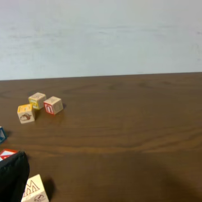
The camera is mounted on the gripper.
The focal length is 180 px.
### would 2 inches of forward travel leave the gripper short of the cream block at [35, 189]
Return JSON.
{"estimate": true}

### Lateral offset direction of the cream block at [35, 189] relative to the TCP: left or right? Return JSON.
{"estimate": "left"}

